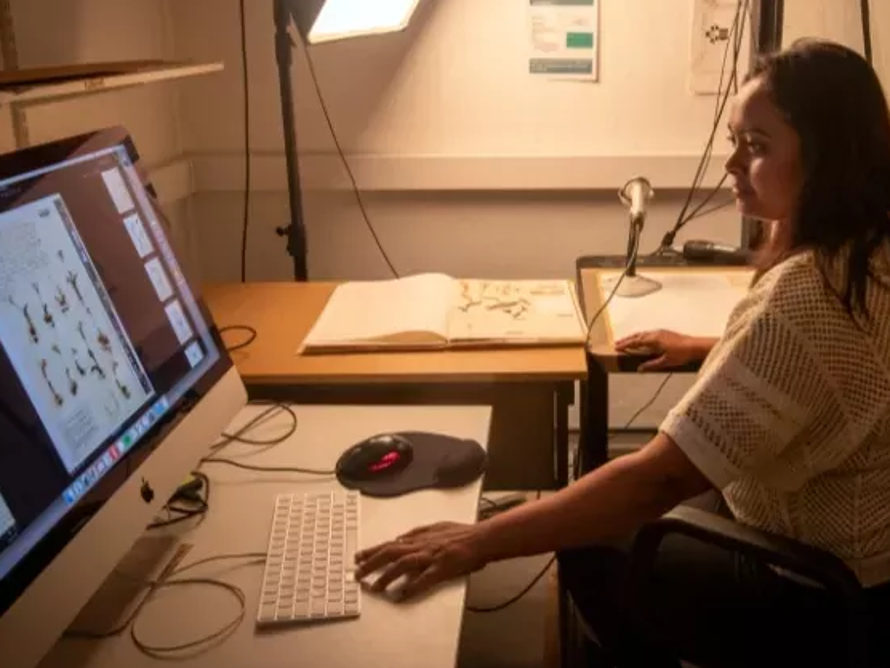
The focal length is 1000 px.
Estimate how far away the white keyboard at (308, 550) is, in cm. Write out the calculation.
Edges: (308, 492), (308, 623)
True size ≈ 14.6 cm
Apparent size = 623 - 492 = 131 px
Depth = focal length * true size / apparent size = 1000 * 14.6 / 131 = 111.5 cm
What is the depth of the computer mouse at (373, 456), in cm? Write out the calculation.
Edges: (334, 470), (412, 447)
True size ≈ 10.9 cm
Apparent size = sqrt((412 - 334)^2 + (470 - 447)^2) = 81 px
Depth = focal length * true size / apparent size = 1000 * 10.9 / 81 = 134.6 cm
